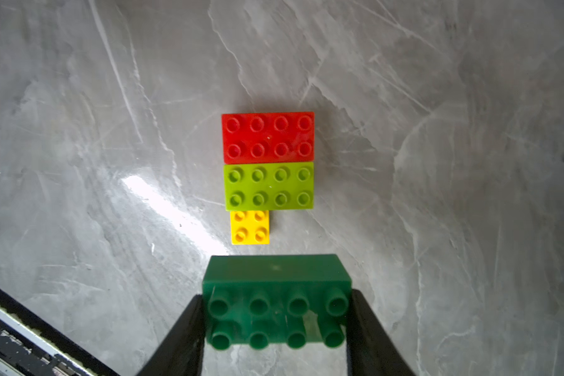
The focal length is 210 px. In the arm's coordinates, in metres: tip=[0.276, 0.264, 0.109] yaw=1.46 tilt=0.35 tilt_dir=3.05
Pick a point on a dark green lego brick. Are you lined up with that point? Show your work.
Dark green lego brick: pixel (273, 299)
Spot straight below the gripper: (262, 307)
Offset right in the picture: about 0.004 m
Offset up in the picture: about 0.008 m
Picture right, in the arm's axes = (cos(yaw), sin(yaw)) = (cos(1.46), sin(1.46)) = (0.111, 0.994)
Picture up, in the arm's axes = (-sin(yaw), cos(yaw)) = (-0.994, 0.111)
Move = offset right * picture right + offset up * picture up = 0.004 * (0.111, 0.994) + 0.008 * (-0.994, 0.111) = (-0.008, 0.005) m
Goal = tip + move = (0.276, 0.264) + (-0.008, 0.005) = (0.268, 0.269) m
Distance to move = sqrt((-0.008)^2 + 0.005^2) = 0.009 m
Lined up (within 0.02 m)? 0.009 < 0.02, so yes
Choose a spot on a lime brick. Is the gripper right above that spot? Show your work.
Lime brick: pixel (273, 185)
Spot straight below the gripper: (262, 307)
Offset right in the picture: about 0.007 m
Offset up in the picture: about 0.045 m
Picture right, in the arm's axes = (cos(yaw), sin(yaw)) = (cos(1.46), sin(1.46)) = (0.111, 0.994)
Picture up, in the arm's axes = (-sin(yaw), cos(yaw)) = (-0.994, 0.111)
Move = offset right * picture right + offset up * picture up = 0.007 * (0.111, 0.994) + 0.045 * (-0.994, 0.111) = (-0.044, 0.012) m
Goal = tip + move = (0.276, 0.264) + (-0.044, 0.012) = (0.232, 0.276) m
Distance to move = sqrt((-0.044)^2 + 0.012^2) = 0.046 m
Lined up (within 0.02 m)? 0.046 >= 0.02, so no
